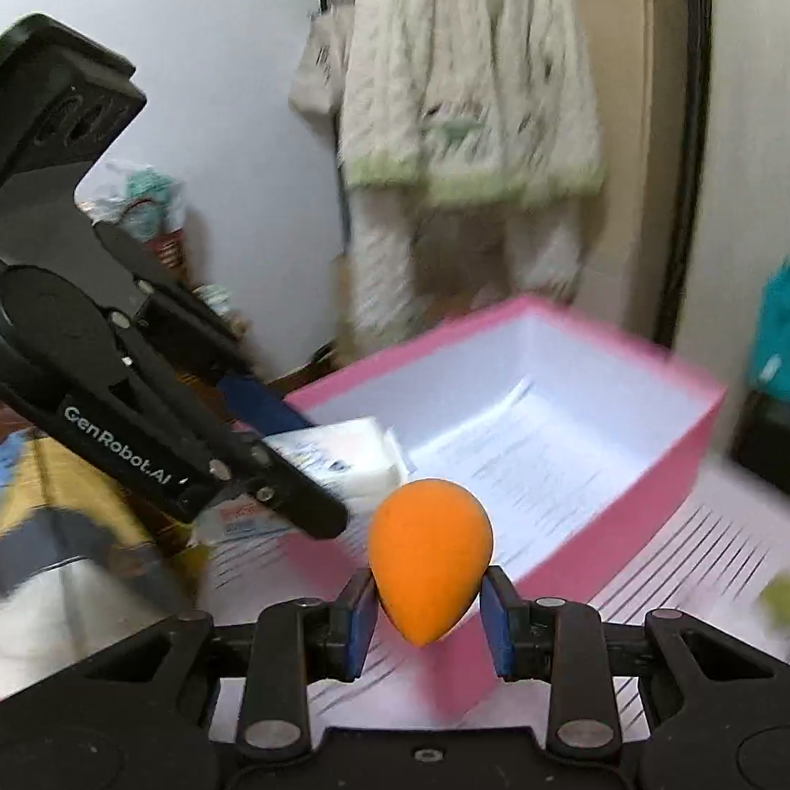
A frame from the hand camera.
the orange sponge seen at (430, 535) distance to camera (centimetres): 14.2
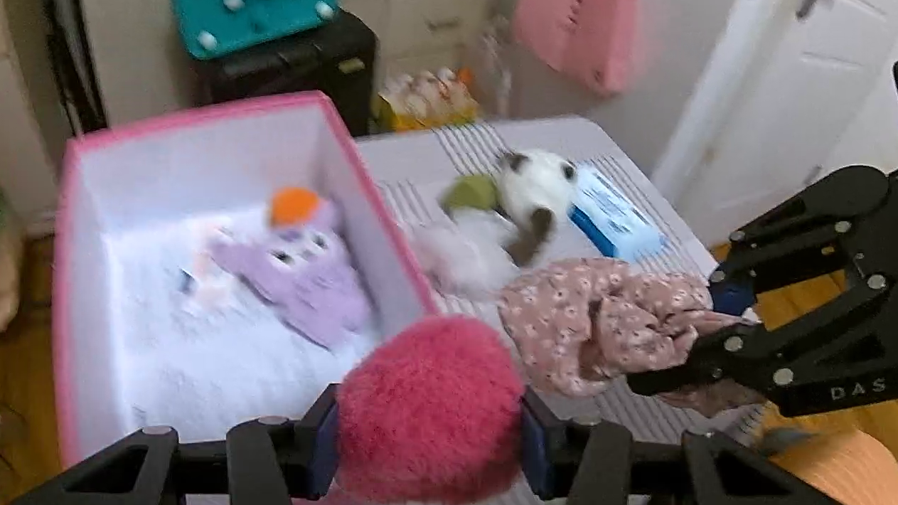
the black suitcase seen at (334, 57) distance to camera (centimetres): 91.0
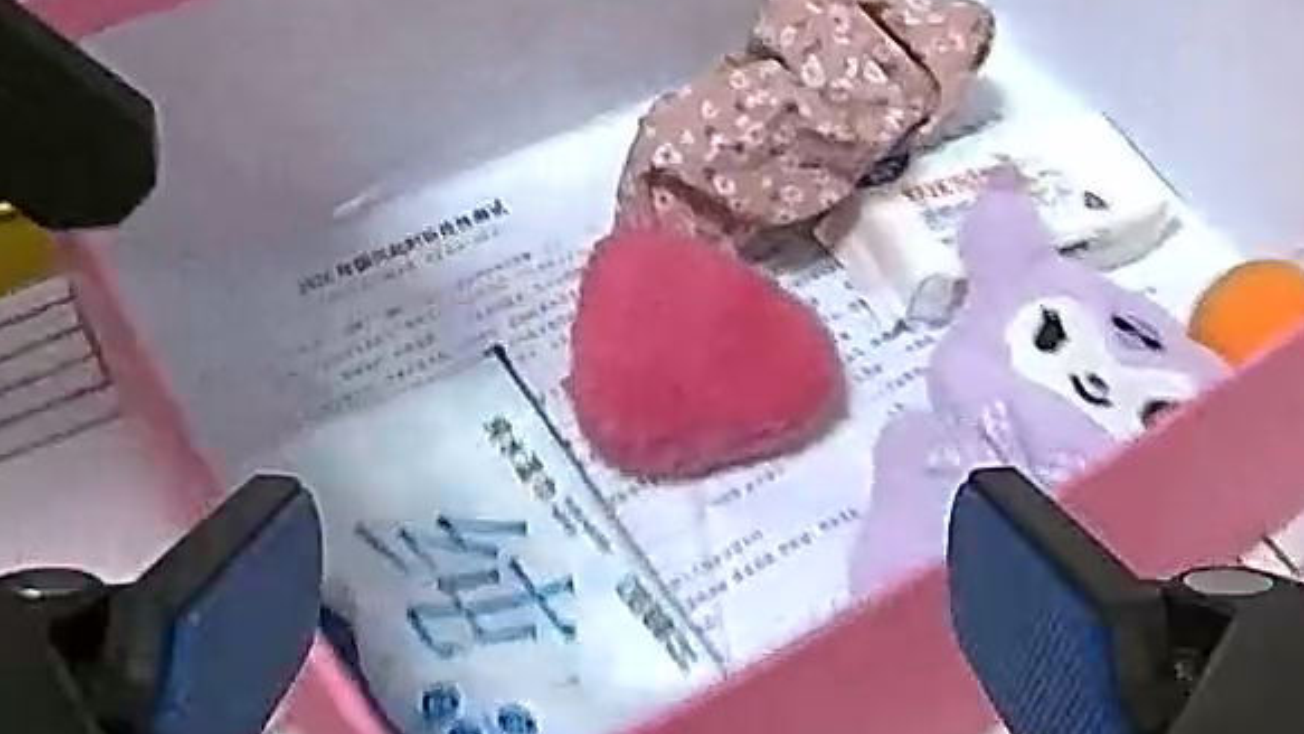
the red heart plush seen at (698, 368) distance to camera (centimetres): 36.2
